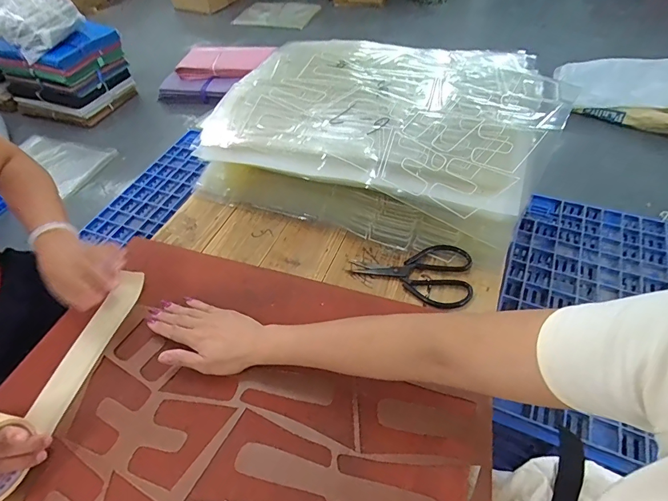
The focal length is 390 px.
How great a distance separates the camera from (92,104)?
2.051 metres

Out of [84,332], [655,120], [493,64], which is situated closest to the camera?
[84,332]

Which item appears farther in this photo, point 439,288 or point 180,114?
point 180,114

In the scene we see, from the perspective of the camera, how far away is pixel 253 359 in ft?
1.612

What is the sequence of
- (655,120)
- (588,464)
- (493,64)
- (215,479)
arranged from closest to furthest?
(215,479)
(588,464)
(493,64)
(655,120)

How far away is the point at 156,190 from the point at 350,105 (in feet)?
2.493

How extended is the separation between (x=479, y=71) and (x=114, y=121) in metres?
2.141

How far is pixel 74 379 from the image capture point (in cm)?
52.5

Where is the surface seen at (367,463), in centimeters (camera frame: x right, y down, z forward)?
(3.8, 23.9, 44.0)

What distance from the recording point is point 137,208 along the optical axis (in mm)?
1142

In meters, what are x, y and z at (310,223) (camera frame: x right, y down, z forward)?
(-0.041, -0.048, 0.690)

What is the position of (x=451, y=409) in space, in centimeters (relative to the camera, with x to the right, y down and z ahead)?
(14.0, 19.0, 46.7)

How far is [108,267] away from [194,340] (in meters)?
0.156

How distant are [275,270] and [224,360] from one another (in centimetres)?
17.9

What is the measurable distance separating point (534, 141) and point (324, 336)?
0.487m

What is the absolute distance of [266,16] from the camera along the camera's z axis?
253.0 cm

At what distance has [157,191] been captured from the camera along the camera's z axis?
3.881ft

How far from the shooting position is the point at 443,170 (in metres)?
0.590

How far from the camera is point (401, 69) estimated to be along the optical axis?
750mm

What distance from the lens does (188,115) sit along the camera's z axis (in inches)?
83.88

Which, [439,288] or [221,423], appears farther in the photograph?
[439,288]

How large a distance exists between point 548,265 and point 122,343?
0.911 m

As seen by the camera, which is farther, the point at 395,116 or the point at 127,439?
the point at 395,116
